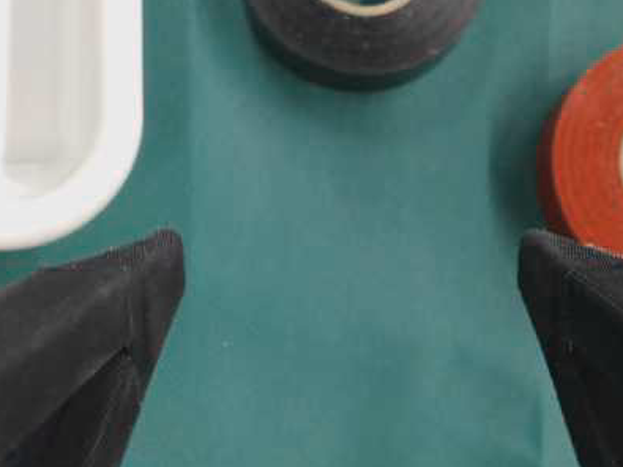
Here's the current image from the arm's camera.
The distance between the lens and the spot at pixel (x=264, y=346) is 10.9 in.
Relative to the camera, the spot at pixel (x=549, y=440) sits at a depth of 10.9 in.
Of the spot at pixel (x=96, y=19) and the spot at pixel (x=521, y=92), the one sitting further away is the spot at pixel (x=521, y=92).
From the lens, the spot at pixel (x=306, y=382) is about 10.8 in away.
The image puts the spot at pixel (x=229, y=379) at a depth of 10.8 in.
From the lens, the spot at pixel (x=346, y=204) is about 11.2 in away.
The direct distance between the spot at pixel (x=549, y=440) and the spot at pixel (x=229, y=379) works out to 3.5 in.
